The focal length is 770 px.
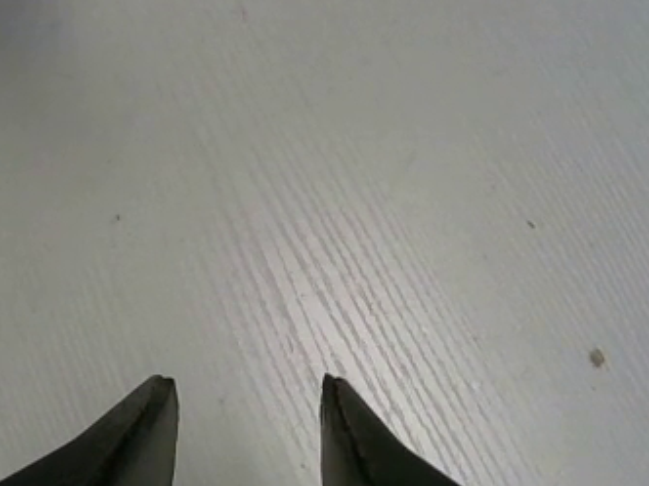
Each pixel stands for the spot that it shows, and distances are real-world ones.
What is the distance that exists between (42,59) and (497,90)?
18.5cm

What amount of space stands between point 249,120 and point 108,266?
8.0 cm

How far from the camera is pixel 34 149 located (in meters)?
0.302

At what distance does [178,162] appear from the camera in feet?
0.990

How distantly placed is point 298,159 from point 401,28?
0.072 metres

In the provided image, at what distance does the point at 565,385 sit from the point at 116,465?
0.710 ft

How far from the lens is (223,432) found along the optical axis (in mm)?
268

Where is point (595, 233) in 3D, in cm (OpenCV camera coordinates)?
(10.2, -0.3, 29.7)

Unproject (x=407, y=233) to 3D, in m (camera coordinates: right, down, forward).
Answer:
(0.031, -0.003, 0.295)

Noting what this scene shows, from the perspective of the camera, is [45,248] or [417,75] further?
[417,75]

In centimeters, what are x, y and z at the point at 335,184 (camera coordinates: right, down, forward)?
(0.4, -2.2, 30.0)

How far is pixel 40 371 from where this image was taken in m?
0.273

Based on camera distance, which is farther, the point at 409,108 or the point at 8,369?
the point at 409,108

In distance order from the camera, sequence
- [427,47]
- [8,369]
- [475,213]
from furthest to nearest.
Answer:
1. [427,47]
2. [475,213]
3. [8,369]

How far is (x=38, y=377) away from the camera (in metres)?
0.272

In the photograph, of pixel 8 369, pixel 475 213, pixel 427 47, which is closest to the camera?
pixel 8 369

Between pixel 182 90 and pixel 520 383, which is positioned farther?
pixel 182 90

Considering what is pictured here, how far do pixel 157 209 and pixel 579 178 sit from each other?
0.163m

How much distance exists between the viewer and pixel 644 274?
0.959 ft

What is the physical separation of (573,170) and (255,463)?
6.51 inches

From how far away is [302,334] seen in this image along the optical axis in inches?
11.06

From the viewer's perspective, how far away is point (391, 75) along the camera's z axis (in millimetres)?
317

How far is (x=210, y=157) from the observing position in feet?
0.993
